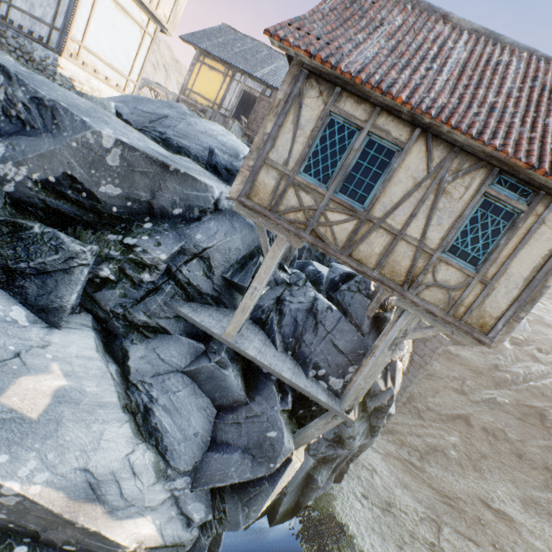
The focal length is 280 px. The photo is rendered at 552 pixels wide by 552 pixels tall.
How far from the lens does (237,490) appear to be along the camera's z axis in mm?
6614

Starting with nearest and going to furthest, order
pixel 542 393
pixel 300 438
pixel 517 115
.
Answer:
pixel 517 115 → pixel 300 438 → pixel 542 393

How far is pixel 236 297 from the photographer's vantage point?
8.54 m

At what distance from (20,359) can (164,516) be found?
4234 millimetres

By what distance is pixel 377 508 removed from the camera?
13.4 metres

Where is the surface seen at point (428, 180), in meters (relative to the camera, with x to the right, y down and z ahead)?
(2.95, -1.85, 5.45)

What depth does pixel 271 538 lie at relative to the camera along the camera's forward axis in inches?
410

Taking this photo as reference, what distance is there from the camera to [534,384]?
75.7ft

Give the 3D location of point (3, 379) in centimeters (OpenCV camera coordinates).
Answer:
(-432, 163, 453)

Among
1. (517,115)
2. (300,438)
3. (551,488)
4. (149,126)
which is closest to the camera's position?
(517,115)

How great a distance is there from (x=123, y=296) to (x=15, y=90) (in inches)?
166

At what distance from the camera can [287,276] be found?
9.89 m

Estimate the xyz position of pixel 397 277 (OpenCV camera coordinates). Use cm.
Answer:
(251, 3, 585)

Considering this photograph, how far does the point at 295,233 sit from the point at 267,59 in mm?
17952

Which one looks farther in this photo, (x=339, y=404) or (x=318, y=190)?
(x=339, y=404)

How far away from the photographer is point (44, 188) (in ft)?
18.2

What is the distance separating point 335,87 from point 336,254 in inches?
128

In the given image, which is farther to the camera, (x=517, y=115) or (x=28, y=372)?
(x=517, y=115)

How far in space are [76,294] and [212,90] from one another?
55.5ft

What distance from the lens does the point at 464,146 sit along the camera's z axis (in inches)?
205

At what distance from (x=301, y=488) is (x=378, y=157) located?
1130 centimetres

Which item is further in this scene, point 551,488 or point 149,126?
point 551,488

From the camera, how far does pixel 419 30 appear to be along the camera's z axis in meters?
6.26
